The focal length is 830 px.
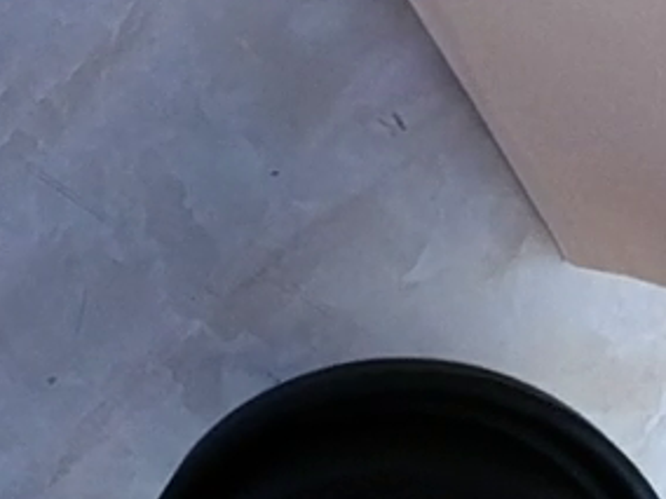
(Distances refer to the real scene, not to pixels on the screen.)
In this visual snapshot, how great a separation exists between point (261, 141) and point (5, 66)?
8.8cm

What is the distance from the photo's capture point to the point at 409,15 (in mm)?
229

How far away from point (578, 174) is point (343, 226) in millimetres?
68

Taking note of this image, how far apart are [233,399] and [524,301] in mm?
85

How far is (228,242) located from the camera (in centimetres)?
23.2

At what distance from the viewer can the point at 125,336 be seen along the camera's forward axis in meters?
0.235

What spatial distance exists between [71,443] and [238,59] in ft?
0.402

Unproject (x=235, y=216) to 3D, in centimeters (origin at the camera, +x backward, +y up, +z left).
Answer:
(-23.2, 0.9, 2.7)

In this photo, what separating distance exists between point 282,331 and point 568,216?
84 mm

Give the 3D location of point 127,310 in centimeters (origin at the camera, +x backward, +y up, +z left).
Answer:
(-23.5, -1.7, 5.9)

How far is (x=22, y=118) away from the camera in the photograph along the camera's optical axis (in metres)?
0.242

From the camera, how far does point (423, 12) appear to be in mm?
223

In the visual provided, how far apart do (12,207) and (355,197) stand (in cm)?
10.4

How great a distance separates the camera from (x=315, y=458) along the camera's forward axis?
0.120 m

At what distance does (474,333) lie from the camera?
0.732ft

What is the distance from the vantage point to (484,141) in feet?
0.739

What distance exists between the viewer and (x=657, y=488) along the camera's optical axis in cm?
21.5

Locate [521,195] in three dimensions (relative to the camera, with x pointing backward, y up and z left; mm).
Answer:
(-223, 15, -51)
